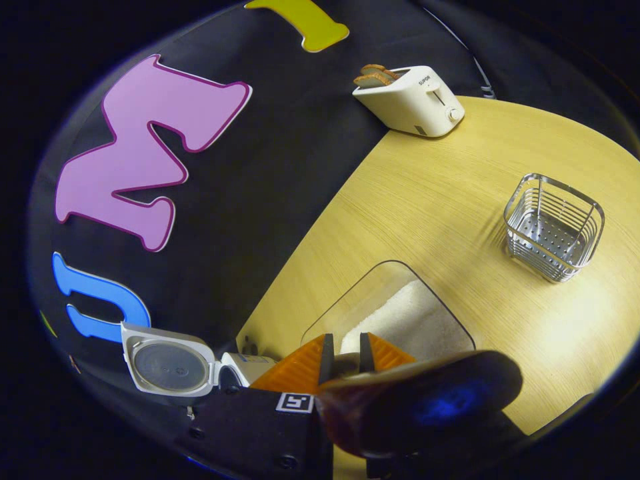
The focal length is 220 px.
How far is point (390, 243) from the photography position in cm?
38.0

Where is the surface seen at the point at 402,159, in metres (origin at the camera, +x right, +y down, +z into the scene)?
(0.183, -0.209, 0.429)

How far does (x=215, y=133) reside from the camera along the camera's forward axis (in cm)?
28.3

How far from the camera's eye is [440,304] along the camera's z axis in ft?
0.833

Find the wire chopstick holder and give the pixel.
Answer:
[553, 227]

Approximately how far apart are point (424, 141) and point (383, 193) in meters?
0.177

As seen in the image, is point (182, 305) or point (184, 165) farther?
point (182, 305)

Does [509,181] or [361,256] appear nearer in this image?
[509,181]

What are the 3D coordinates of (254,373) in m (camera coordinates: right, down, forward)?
(-0.130, 0.279, 0.316)

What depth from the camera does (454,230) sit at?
28.9 cm

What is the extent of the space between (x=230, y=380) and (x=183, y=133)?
0.523 meters

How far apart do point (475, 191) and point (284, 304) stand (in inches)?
21.20

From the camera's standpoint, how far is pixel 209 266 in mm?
439

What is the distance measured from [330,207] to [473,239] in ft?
1.231

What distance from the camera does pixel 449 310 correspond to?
247 mm

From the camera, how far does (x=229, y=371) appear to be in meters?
0.335

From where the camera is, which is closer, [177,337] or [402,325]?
[402,325]

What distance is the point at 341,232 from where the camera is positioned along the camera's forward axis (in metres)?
0.494

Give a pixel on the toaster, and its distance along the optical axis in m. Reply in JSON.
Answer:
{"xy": [411, 100], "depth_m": 0.275}
